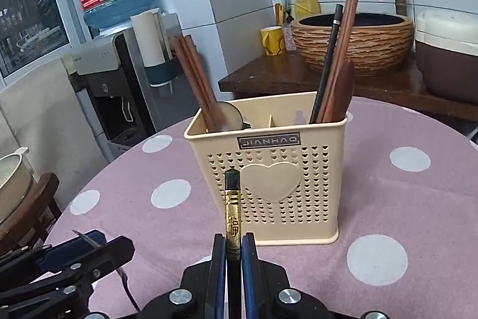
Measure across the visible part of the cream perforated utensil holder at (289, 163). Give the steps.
Physical size ≈ 16.7 cm
Edges: (264, 97), (268, 244)
Size in the image = √((268 - 264)² + (244 - 97)²) = 147 px
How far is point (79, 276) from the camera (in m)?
0.129
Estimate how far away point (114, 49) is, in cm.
71.7
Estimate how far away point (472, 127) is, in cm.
49.7
